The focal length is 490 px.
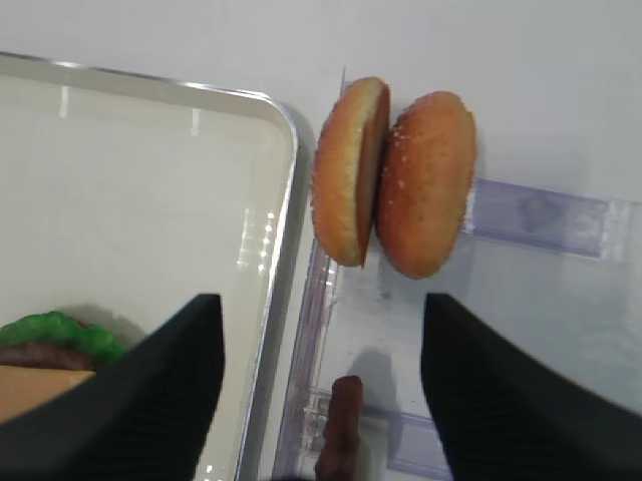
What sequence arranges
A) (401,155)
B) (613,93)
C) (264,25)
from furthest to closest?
(264,25), (613,93), (401,155)

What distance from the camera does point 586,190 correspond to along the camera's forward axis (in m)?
0.284

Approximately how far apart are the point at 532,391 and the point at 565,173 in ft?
0.794

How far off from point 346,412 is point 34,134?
0.264 m

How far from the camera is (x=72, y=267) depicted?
1.039 ft

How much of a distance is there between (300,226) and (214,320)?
196 millimetres

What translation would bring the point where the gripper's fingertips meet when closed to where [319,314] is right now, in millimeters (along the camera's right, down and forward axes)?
(-2, 30, 179)

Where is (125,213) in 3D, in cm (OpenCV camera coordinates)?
(-12.7, -0.7, 31.4)

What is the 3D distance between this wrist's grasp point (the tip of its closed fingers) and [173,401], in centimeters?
4.6

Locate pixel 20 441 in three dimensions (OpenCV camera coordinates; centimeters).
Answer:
(-3.7, 2.7, 6.0)

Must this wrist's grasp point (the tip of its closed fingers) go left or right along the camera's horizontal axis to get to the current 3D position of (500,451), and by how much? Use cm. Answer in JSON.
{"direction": "right", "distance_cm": 2.7}

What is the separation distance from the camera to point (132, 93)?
312 millimetres

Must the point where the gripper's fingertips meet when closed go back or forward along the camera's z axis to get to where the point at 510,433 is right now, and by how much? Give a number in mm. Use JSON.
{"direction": "back", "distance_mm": 52}

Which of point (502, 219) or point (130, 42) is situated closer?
point (502, 219)

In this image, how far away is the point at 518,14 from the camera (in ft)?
0.951

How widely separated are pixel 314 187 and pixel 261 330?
0.109 metres

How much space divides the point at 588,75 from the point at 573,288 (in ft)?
0.403

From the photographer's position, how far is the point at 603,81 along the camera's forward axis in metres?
0.283

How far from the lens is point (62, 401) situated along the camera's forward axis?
0.241 feet

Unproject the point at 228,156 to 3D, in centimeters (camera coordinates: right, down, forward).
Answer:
(-6.1, -4.3, 31.0)

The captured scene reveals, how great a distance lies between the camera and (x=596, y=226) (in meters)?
0.284

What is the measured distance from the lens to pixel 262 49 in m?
0.310

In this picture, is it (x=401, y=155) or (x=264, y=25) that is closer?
(x=401, y=155)

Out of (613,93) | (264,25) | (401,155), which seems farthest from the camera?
(264,25)

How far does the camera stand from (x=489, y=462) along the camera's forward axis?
3.14 inches

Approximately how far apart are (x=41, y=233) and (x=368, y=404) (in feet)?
0.769

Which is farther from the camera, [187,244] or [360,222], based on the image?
[187,244]
